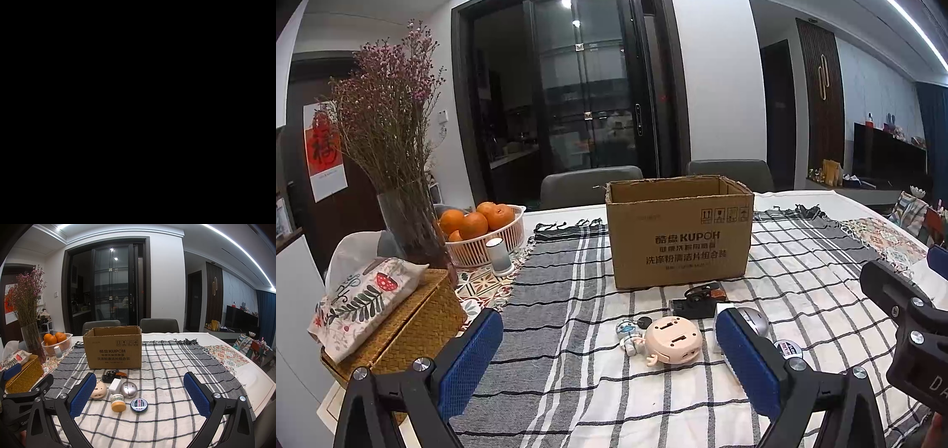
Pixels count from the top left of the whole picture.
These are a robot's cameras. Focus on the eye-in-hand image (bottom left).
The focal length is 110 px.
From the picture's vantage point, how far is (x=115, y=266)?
1.394m

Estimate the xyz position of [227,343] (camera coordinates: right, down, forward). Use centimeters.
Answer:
(254.4, 1.3, 231.2)

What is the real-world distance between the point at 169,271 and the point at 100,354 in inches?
65.28

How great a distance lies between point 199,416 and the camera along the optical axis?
21.0 centimetres

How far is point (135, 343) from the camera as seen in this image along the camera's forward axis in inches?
15.22

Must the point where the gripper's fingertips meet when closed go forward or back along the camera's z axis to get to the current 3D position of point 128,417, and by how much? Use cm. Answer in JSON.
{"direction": "forward", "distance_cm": 10.2}

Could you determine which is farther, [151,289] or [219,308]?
[219,308]

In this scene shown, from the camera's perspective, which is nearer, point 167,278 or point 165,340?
point 165,340

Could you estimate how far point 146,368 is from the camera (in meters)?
0.439

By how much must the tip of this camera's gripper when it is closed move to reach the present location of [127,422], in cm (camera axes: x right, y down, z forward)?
(-3.2, 16.9, 8.7)

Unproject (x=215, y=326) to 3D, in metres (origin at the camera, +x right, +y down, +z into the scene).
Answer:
(1.945, -0.428, 2.212)

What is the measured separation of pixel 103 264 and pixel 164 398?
1.943 meters

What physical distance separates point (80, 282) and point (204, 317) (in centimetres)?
393.0

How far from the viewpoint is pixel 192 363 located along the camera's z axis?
458mm

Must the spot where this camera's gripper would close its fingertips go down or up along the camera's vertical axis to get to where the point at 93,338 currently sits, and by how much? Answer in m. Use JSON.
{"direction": "up", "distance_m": 0.052}

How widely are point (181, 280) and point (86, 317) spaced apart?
2.333 meters

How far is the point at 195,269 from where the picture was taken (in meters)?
2.406

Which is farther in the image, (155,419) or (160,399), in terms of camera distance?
(160,399)

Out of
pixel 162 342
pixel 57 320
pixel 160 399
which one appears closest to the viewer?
pixel 160 399

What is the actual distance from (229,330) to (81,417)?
355.8 cm

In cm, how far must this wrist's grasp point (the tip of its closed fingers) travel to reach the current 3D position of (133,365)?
30.3

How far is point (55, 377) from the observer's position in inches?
13.34

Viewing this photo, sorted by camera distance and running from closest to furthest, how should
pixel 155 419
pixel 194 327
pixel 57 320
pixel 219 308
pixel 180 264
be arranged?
1. pixel 155 419
2. pixel 180 264
3. pixel 57 320
4. pixel 219 308
5. pixel 194 327

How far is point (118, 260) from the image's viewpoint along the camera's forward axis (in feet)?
4.457

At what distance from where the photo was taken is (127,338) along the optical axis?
37.7 cm

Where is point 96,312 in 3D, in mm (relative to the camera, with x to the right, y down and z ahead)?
(-743, -523, 1669)

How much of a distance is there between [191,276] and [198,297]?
0.835 metres
